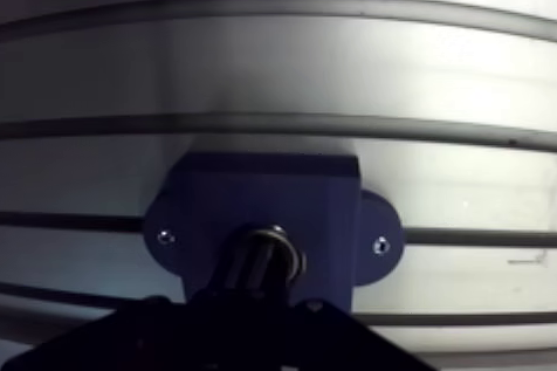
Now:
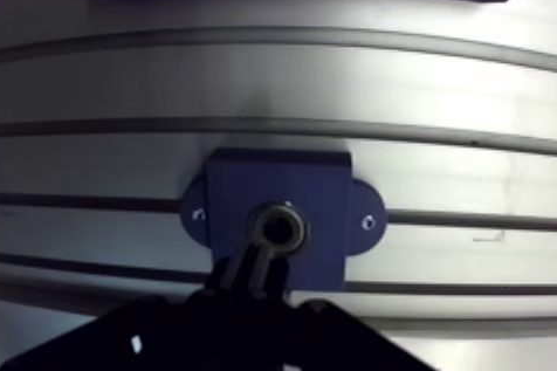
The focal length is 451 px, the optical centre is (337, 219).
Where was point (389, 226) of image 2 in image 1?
[406, 248]
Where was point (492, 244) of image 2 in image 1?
[530, 266]
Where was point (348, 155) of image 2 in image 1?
[354, 159]
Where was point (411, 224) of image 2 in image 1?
[434, 244]
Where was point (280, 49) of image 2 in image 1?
[264, 24]
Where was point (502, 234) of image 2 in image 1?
[543, 254]
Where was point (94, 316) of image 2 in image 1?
hidden
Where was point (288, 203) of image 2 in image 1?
[277, 227]
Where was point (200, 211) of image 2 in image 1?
[168, 231]
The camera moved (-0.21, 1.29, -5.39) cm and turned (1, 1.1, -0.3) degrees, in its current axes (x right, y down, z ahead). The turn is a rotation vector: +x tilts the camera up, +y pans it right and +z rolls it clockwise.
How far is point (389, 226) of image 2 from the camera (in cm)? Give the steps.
In image 1: (406, 248)
Lens distortion: small
Corrected for the turn = (406, 248) rotated by (-1, -1.1, 0.3) degrees = (397, 256)
Shift in y = 256 - 226 = 30 px
Pixels from centre = 256 - 219 = 37 px
Depth = (focal length * move down - pixels from centre * move ahead) / shift = (451 * 1.29 - 37 * (-5.39)) / 30 = (581.79 - (-199.43)) / 30 = 781.22 / 30 = 26.0 cm
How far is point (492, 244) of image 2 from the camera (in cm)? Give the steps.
In image 1: (530, 266)
Lens distortion: too large to triangulate
Depth ~ 26.9 cm
